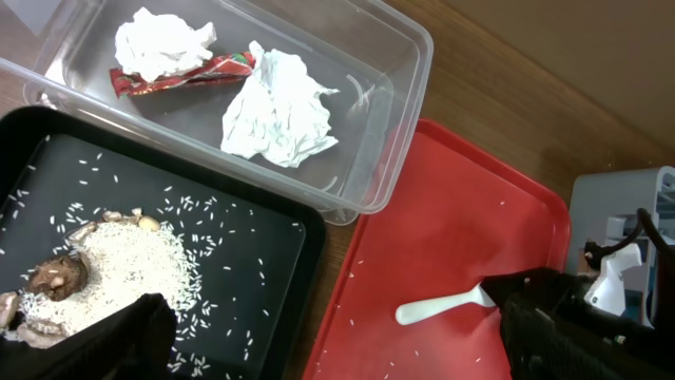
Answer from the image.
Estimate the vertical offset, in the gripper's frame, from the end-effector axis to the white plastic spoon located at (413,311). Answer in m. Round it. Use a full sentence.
The up/down move of the end effector in its own frame that lines it up with the white plastic spoon located at (413,311) is 0.22 m down.
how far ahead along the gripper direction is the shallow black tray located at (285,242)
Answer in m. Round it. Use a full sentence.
Ignoring sideways offset, the shallow black tray located at (285,242) is ahead of the fingertips along the gripper's axis by 0.22 m.
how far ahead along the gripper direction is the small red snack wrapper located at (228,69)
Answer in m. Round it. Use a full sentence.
Ignoring sideways offset, the small red snack wrapper located at (228,69) is ahead of the fingertips along the gripper's axis by 0.27 m.
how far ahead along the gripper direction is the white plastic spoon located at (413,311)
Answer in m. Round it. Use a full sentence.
Ignoring sideways offset, the white plastic spoon located at (413,311) is ahead of the fingertips along the gripper's axis by 0.21 m.
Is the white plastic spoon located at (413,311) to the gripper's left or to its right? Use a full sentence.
With the gripper as reference, the white plastic spoon located at (413,311) sits to the right.
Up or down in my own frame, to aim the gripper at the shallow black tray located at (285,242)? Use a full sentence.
In gripper coordinates, pointing straight at the shallow black tray located at (285,242) requires the gripper to move down.
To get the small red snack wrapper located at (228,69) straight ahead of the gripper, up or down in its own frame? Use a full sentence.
To aim directly at the small red snack wrapper located at (228,69), the end effector must shift, in its own frame, up.
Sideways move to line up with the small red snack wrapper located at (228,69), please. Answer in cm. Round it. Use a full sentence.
The sideways correction needed to align the end effector with the small red snack wrapper located at (228,69) is 10 cm left.
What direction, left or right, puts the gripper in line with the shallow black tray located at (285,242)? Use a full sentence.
Relative to the gripper, the shallow black tray located at (285,242) is on the left.
